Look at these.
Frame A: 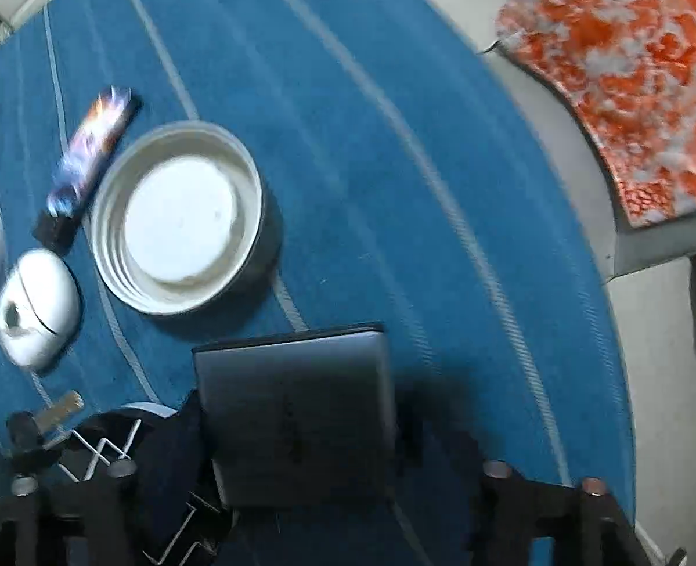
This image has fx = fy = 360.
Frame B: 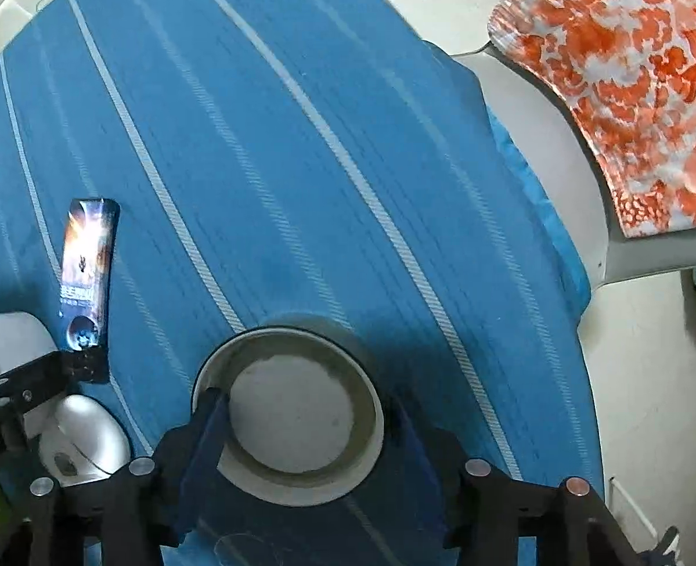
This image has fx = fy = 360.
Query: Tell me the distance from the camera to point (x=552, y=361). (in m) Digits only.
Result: 0.134
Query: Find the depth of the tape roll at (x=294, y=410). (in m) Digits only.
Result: 0.114
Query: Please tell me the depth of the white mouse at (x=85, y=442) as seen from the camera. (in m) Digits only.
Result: 0.116
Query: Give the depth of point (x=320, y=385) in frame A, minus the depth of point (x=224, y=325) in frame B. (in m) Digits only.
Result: -0.041
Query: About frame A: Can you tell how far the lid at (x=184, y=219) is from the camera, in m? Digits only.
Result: 0.119
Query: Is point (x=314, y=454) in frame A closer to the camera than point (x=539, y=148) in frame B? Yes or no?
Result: Yes.
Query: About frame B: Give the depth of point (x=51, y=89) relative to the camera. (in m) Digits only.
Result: 0.128
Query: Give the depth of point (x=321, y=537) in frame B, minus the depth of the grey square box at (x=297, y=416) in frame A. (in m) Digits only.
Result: 0.044
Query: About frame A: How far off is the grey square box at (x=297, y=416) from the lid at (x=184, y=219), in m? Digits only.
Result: 0.080
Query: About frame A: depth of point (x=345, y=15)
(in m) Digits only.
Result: 0.142
